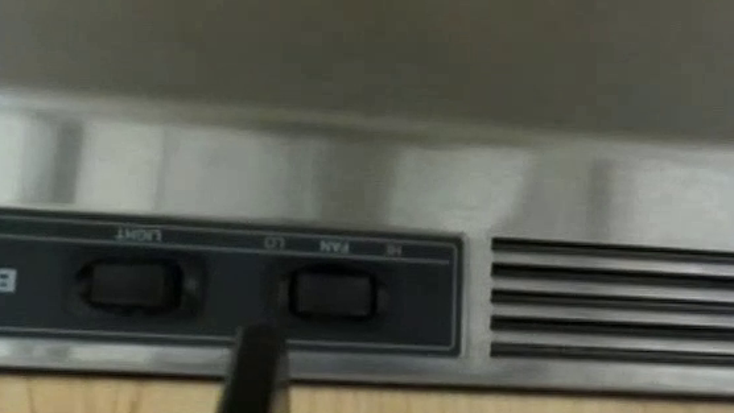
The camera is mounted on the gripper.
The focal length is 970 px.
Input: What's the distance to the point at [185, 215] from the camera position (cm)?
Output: 23.2
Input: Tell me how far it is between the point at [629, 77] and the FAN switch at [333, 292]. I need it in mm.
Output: 86
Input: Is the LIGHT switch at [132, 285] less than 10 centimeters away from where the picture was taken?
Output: No.
